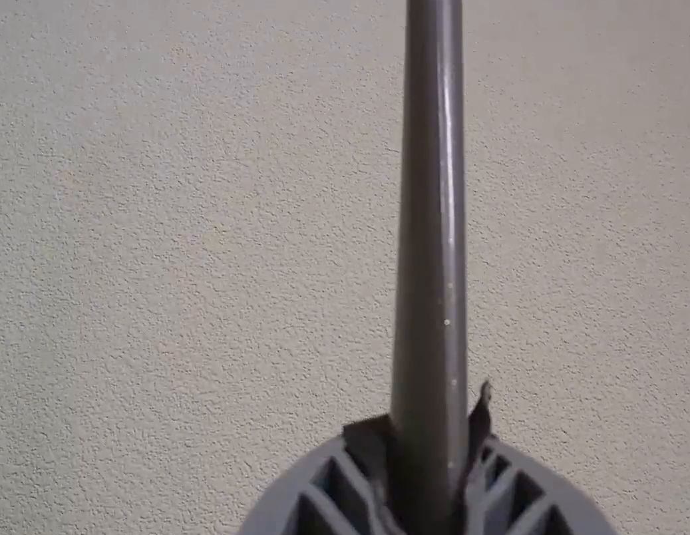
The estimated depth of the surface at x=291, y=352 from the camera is 18in.
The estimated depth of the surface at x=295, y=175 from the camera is 20in.
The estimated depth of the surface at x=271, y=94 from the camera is 22in.
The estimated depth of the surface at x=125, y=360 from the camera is 17in.
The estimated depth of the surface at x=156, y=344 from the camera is 17in.
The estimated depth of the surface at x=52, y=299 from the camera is 17in.
